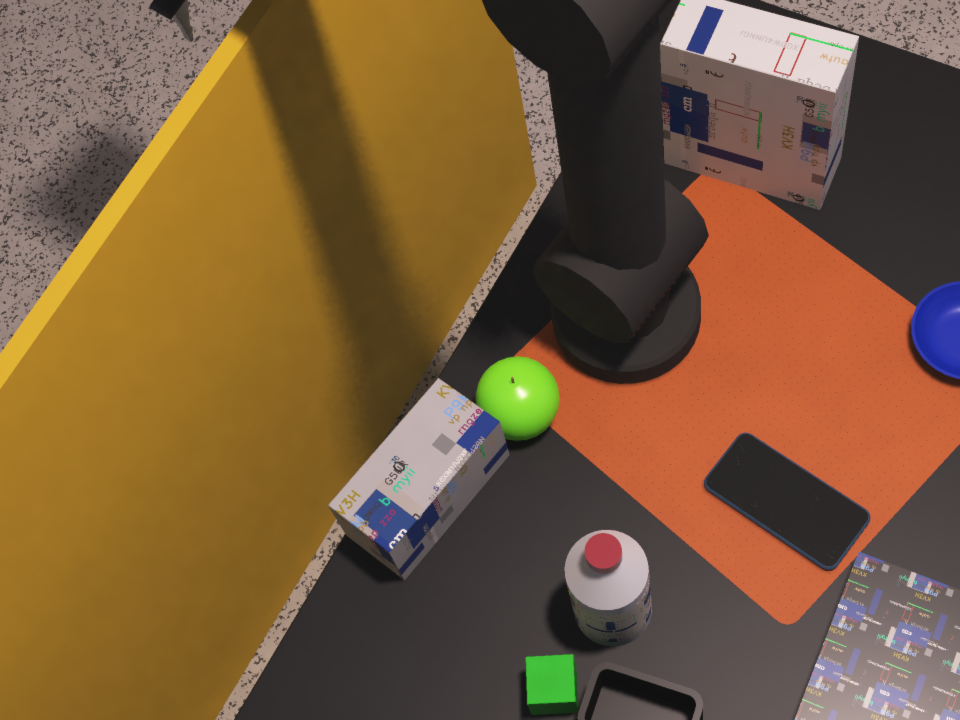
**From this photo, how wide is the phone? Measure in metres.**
0.07 meters

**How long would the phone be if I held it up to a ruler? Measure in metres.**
0.14 meters

